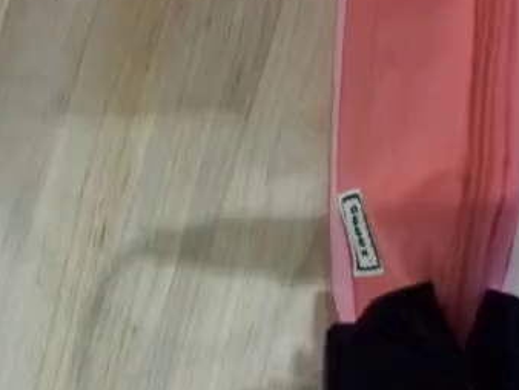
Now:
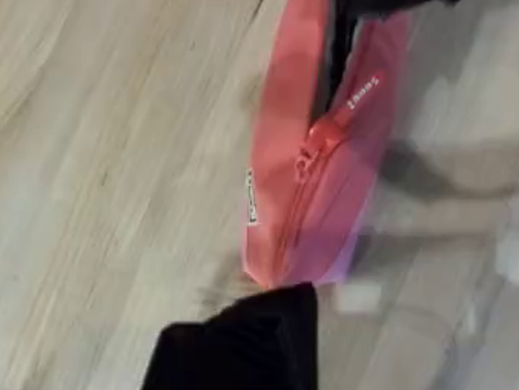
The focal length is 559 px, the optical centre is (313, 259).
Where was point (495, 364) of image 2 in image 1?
out of view
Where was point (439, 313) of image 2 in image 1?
out of view
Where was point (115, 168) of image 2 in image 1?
[117, 216]
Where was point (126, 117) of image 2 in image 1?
[123, 138]
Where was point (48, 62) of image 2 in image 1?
out of view
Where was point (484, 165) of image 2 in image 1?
out of view
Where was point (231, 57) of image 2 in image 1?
[268, 30]
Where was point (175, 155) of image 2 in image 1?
[206, 186]
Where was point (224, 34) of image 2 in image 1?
out of view
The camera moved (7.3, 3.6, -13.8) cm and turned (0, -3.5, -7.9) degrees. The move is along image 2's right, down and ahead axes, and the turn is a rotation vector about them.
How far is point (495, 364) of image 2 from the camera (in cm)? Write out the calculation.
Same point in image 1: out of view, so can't triangulate
Depth by eye ≈ 39.4 cm
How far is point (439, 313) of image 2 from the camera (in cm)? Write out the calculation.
Same point in image 1: out of view, so can't triangulate
Depth by eye ≈ 39.9 cm
